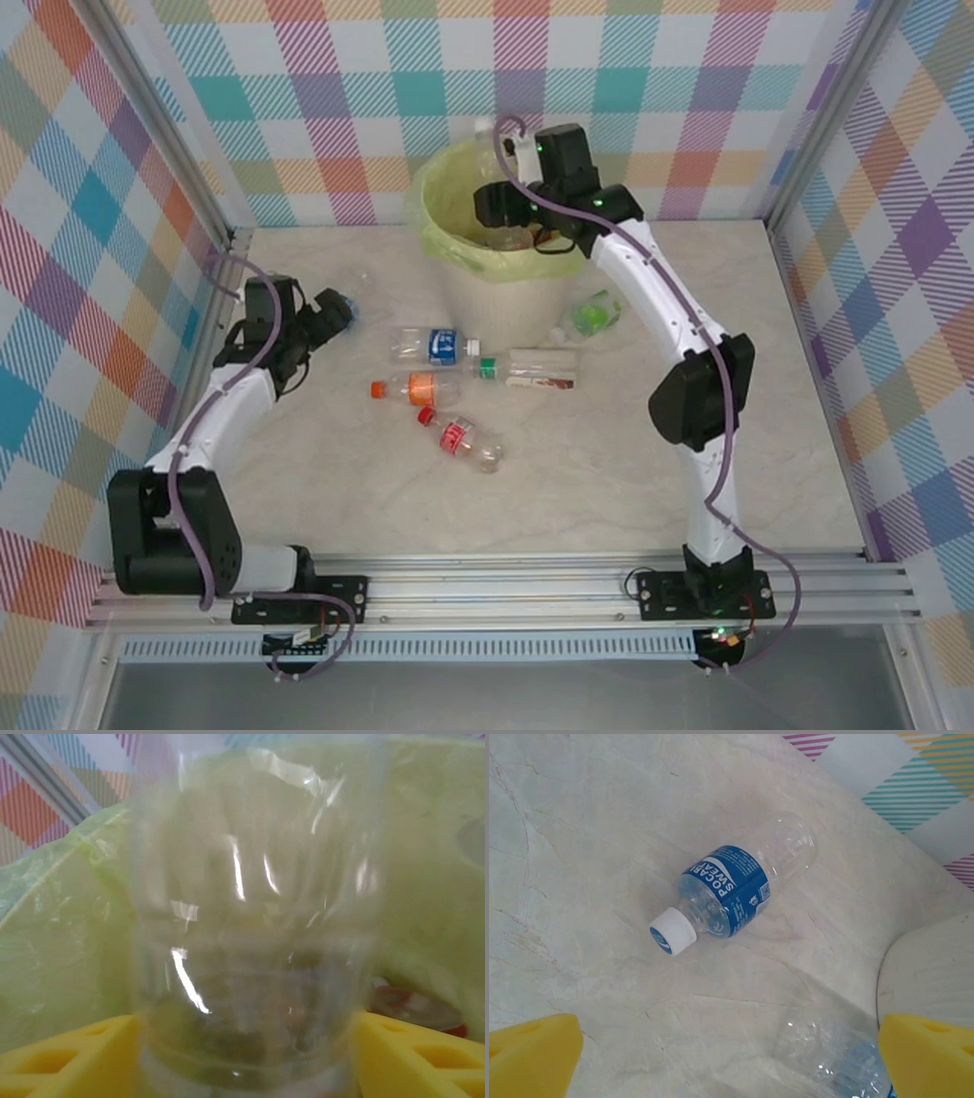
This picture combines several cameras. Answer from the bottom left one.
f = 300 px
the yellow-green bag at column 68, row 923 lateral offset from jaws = 8.8cm to the left
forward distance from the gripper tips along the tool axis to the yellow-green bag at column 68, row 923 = 6.4cm
